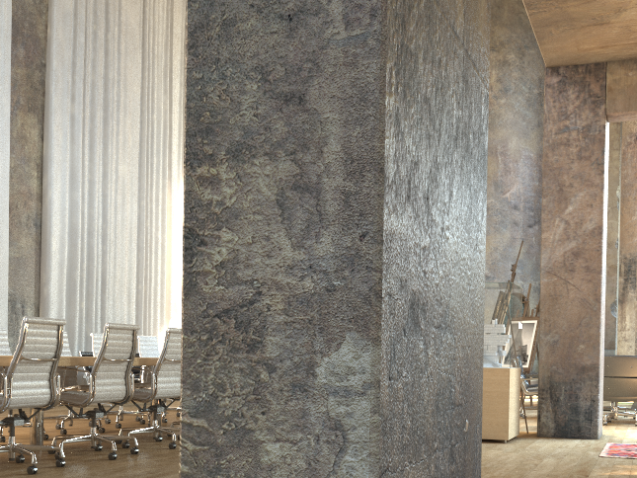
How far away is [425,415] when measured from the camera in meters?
2.00

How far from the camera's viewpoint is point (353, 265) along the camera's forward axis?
1724 millimetres

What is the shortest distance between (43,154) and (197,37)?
12.9 metres

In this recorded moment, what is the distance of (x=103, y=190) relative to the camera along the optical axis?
1533cm

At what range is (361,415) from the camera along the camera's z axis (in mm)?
1674

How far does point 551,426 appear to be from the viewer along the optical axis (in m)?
8.86

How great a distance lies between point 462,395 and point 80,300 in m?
12.9

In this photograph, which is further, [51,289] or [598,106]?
[51,289]

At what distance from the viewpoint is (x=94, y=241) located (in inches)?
586

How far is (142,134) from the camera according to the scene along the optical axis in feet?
54.4

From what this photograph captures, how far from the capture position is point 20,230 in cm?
1348

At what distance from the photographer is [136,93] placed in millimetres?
16482

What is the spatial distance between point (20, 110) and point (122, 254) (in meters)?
3.17

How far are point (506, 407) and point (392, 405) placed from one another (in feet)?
22.1

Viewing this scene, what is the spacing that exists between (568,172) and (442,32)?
24.0ft

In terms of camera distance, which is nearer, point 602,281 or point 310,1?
point 310,1

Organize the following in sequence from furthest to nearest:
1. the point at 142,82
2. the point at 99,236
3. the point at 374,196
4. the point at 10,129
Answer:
the point at 142,82
the point at 99,236
the point at 10,129
the point at 374,196

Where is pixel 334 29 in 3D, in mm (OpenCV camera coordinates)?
(31, -409, 1805)

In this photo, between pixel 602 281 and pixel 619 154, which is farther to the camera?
pixel 619 154

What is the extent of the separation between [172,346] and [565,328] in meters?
4.14

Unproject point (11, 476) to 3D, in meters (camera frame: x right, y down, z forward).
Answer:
(-1.95, 1.50, 5.35)

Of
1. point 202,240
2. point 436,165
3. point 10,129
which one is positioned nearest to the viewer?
point 202,240

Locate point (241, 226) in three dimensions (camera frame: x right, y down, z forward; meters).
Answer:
(-0.16, -0.02, 1.82)
